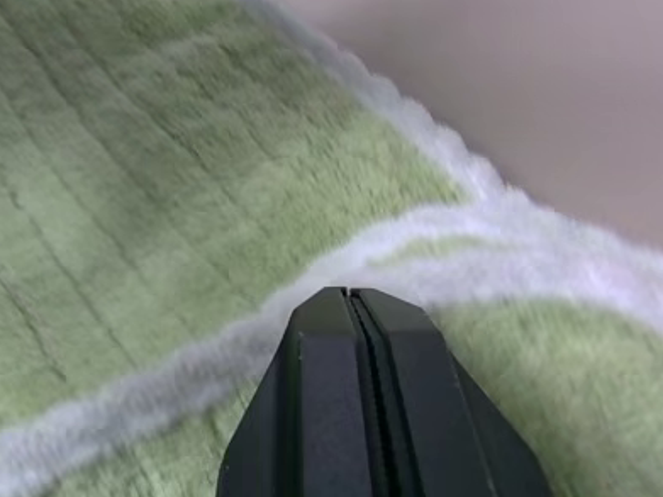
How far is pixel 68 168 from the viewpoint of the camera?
0.408 ft

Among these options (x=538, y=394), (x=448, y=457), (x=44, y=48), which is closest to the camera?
(x=448, y=457)

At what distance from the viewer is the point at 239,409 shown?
9.4 cm

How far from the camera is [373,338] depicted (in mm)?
76

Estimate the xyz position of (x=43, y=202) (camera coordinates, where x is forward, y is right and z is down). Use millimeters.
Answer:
(120, -53, -8)

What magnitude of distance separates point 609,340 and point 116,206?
0.08 metres

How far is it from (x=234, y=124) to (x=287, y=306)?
0.04 m

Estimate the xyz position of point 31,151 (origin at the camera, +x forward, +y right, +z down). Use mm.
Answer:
(128, -59, -19)

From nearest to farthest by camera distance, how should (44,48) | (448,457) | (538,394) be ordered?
(448,457), (538,394), (44,48)

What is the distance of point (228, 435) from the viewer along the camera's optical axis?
92 mm

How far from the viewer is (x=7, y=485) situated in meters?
0.09

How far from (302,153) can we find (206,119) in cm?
2.2

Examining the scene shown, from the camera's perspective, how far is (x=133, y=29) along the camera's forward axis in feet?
0.52

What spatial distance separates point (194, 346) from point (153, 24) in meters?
0.10

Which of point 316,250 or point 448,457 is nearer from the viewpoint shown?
point 448,457

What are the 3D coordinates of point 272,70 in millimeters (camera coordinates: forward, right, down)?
(141, -13, -38)

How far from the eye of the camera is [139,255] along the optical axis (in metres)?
0.11

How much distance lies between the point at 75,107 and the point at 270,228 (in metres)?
0.05

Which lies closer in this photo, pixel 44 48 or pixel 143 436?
pixel 143 436

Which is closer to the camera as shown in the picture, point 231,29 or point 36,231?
point 36,231

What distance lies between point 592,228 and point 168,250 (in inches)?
2.74

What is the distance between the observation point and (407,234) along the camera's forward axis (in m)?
0.11

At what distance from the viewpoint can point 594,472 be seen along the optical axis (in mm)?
85
